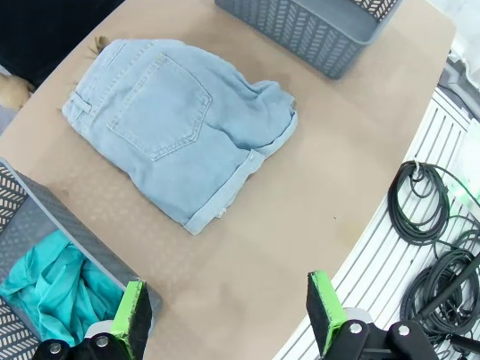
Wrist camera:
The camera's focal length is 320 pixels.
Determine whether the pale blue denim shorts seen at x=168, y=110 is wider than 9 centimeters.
Yep.
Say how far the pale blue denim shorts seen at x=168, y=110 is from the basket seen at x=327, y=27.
25.6 centimeters.
